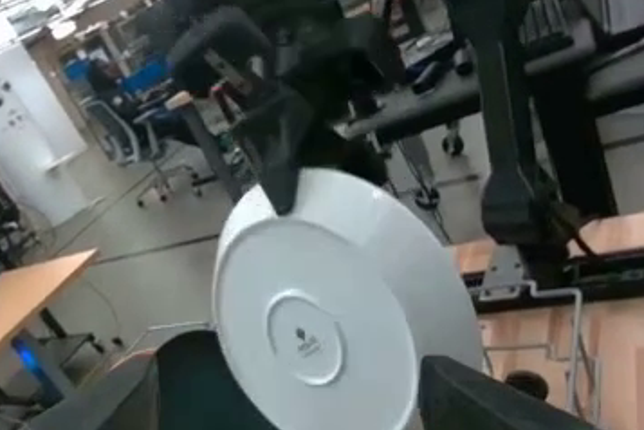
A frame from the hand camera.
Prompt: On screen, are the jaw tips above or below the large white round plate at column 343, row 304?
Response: Below

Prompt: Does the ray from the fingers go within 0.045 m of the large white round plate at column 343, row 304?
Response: Nope

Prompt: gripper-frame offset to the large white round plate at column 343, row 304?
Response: Right: 0.055 m, down: 0.086 m, forward: 0.242 m

